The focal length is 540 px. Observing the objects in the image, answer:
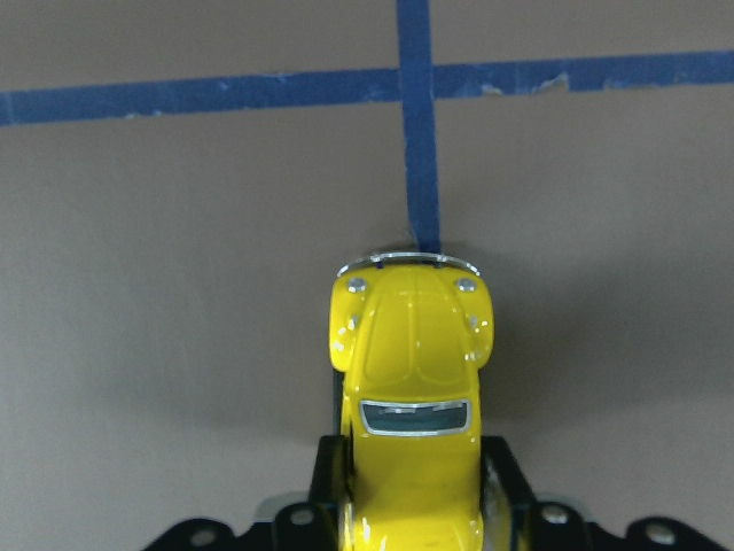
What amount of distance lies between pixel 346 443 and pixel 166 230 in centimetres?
8.5

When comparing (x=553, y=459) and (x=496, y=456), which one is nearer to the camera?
(x=496, y=456)

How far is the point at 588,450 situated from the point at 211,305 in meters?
0.137

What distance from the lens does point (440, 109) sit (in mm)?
161

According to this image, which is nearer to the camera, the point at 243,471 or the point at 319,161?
the point at 319,161

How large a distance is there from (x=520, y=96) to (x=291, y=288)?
0.091 meters

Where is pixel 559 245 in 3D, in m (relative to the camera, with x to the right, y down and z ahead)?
(0.058, -0.009, 0.170)

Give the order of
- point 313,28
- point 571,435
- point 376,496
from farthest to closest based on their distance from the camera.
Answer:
point 571,435 → point 313,28 → point 376,496

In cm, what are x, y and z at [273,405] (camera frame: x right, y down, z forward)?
(-3.4, 4.4, 17.9)

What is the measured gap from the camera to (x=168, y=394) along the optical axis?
177 mm

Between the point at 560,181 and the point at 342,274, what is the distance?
7.3 cm

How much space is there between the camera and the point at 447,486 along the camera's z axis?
0.442 ft

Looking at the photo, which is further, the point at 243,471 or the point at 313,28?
the point at 243,471

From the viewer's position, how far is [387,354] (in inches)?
5.57

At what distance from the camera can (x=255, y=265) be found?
0.555 ft

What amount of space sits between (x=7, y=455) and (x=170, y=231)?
0.319ft

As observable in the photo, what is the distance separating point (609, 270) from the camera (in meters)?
0.172

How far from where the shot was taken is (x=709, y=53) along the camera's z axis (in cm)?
15.9

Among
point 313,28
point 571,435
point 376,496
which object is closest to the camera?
point 376,496

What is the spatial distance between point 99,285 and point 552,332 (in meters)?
0.146

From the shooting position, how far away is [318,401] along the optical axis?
17.9 centimetres

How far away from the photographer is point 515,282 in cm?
17.2

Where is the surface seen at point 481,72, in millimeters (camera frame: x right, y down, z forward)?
(31, -60, 159)
